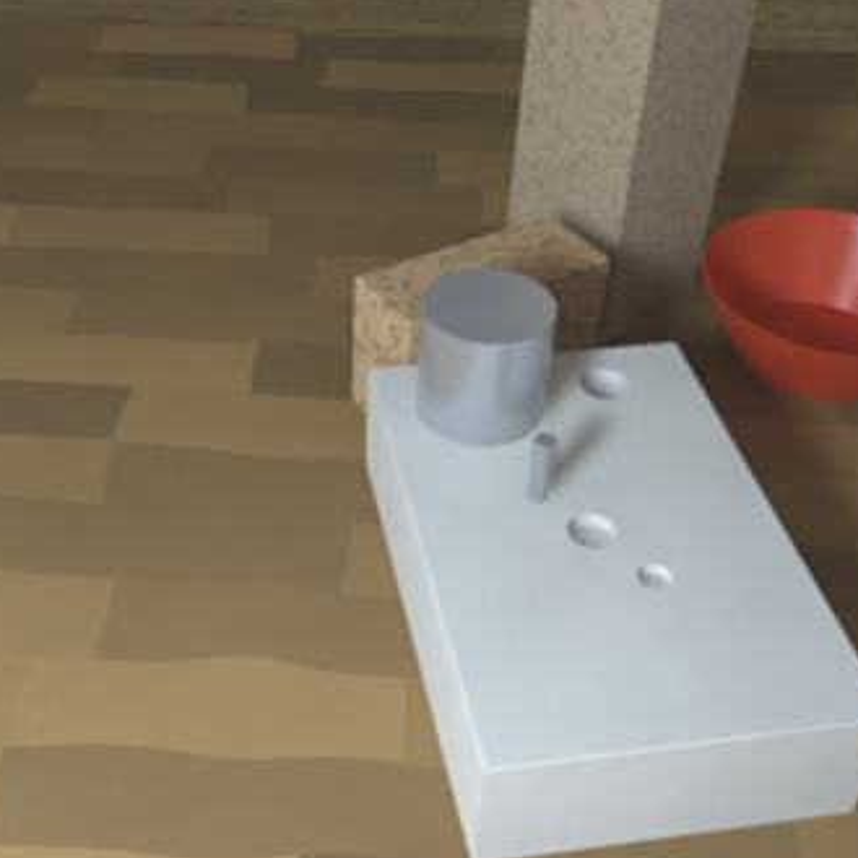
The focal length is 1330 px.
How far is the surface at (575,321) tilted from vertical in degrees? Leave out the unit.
0
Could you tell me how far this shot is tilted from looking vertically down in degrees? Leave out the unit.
51
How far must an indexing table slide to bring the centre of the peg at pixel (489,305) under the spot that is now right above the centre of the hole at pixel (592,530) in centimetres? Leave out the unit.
7
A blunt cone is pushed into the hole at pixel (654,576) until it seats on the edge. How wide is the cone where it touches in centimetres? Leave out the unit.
1
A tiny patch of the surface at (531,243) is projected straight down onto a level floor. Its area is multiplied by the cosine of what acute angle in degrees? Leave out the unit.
0
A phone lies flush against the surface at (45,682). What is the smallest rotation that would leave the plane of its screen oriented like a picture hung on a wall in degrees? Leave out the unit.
90
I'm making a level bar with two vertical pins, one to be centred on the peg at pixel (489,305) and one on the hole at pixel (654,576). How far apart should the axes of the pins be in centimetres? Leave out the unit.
9
